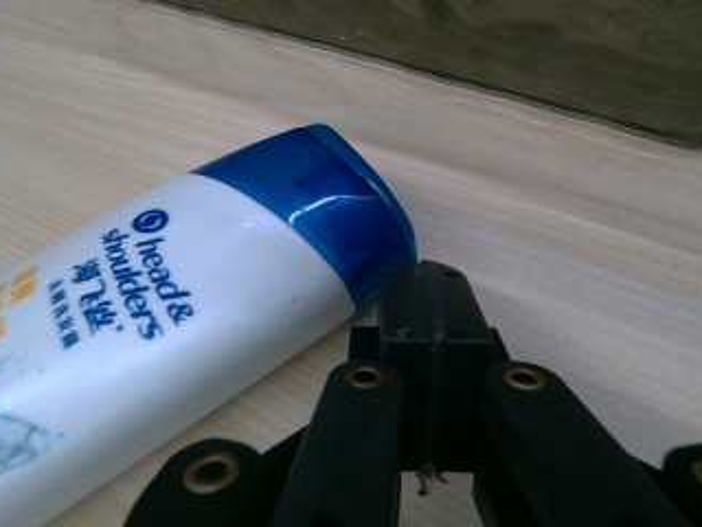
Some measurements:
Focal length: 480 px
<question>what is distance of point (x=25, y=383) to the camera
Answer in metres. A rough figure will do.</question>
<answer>0.10 m</answer>
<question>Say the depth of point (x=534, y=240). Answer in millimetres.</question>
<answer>127 mm</answer>
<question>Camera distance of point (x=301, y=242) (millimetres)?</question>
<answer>106 mm</answer>
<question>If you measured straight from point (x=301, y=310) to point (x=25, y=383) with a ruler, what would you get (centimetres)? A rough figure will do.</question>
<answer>6 cm</answer>
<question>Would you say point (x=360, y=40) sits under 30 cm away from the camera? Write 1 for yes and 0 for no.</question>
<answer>1</answer>
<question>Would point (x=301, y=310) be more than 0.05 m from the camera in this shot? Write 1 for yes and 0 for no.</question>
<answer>1</answer>
